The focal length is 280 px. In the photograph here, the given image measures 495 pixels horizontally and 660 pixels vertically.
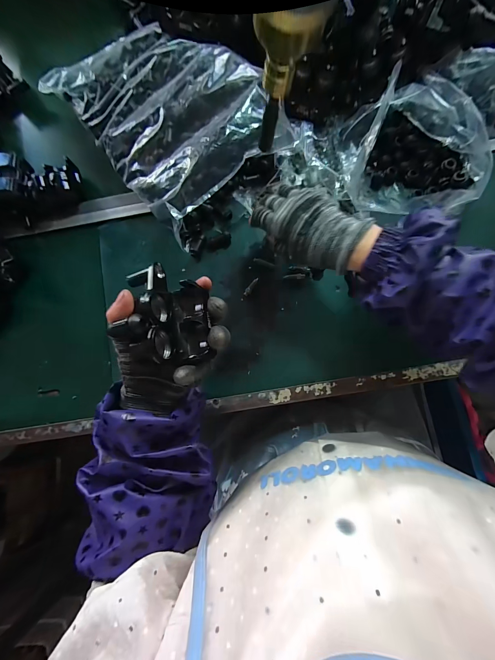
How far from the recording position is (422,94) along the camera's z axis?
1.055ft

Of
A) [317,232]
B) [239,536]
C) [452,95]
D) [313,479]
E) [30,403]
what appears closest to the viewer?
[239,536]

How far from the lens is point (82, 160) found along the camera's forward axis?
1.581 feet

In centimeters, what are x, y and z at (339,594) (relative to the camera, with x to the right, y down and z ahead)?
(5.6, 16.0, 17.0)

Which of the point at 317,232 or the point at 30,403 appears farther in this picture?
the point at 30,403

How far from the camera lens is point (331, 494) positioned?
0.225m

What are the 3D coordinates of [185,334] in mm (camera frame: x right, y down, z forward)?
(-58, 5, 261)

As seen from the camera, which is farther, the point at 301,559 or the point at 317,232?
the point at 317,232

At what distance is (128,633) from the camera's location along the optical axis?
187 mm

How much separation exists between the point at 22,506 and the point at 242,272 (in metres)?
1.207

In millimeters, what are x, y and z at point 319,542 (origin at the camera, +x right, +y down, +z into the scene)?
(51, 148, 197)

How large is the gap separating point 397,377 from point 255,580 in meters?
0.268

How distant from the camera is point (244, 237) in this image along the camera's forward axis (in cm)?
38.6

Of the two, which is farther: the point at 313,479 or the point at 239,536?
the point at 313,479

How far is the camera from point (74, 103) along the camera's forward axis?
0.386m

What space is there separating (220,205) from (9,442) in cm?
42.5

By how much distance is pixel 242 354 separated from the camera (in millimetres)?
370

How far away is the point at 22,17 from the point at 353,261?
0.854 metres

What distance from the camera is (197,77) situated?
1.078 feet

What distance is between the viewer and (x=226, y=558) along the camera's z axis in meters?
0.211

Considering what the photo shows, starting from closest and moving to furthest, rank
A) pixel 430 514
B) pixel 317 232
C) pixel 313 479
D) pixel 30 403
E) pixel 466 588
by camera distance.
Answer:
pixel 466 588, pixel 430 514, pixel 313 479, pixel 317 232, pixel 30 403

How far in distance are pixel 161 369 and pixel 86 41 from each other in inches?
31.87

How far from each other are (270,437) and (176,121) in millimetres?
431
